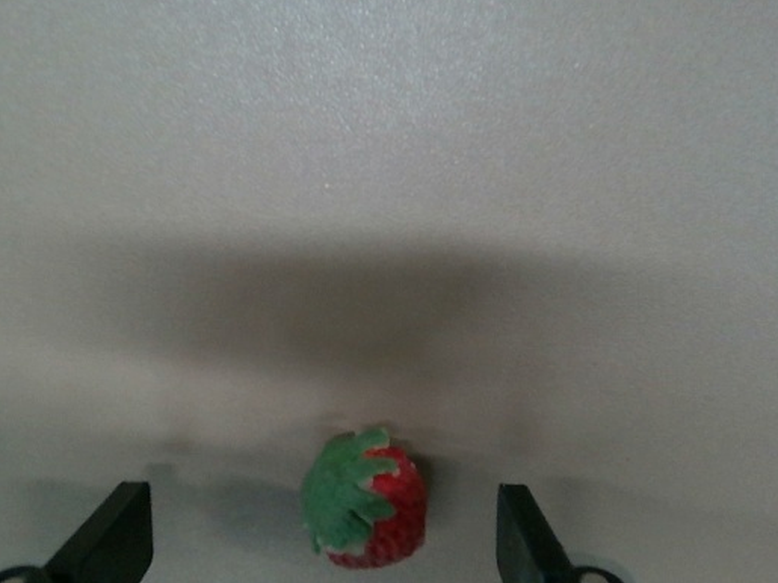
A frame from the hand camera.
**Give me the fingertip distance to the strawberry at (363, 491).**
It's 35 mm.

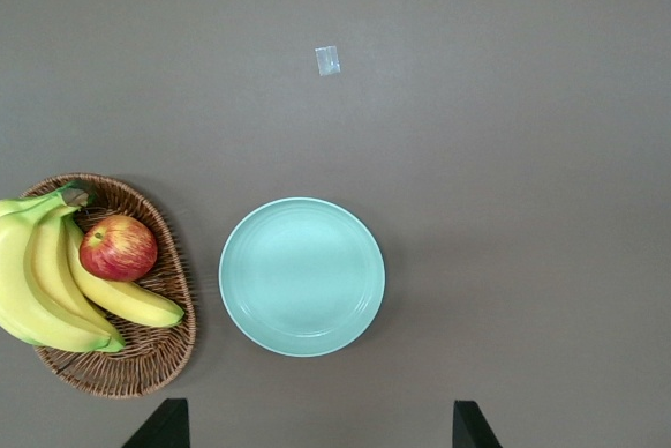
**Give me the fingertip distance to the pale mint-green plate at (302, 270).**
It's 393 mm.

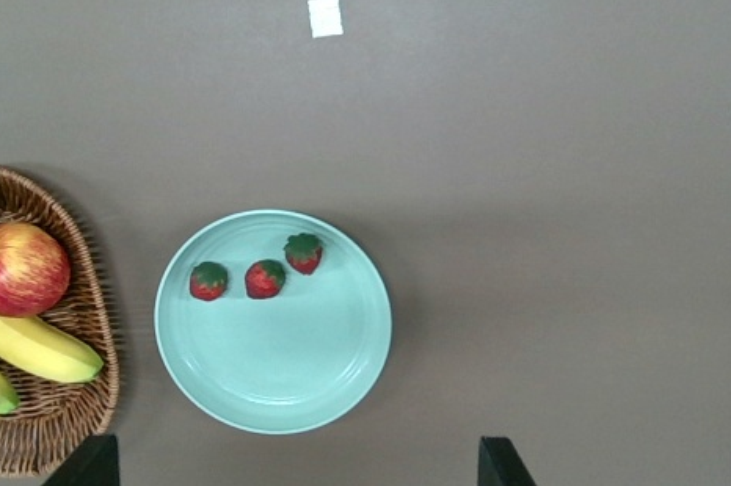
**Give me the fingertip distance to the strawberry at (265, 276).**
It's 330 mm.

